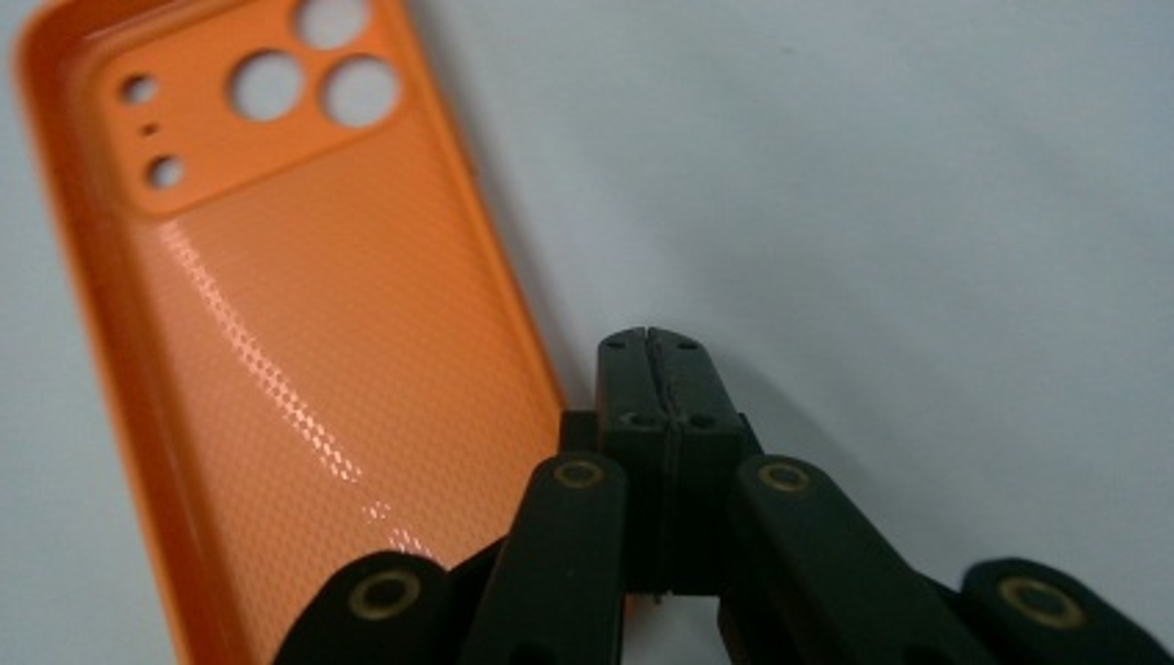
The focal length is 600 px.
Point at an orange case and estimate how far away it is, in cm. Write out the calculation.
Location: (330, 392)
Edge pixels: (97, 350), (494, 236)
Span in the image = √((494 - 97)² + (350 - 236)²) = 413 px
Real span ≈ 7.3 cm
Distance = focal length × real span / span in the image = 600 × 7.3 / 413 = 10.6 cm
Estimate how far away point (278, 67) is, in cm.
13.0
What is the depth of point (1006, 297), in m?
0.111
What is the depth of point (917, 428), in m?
0.109
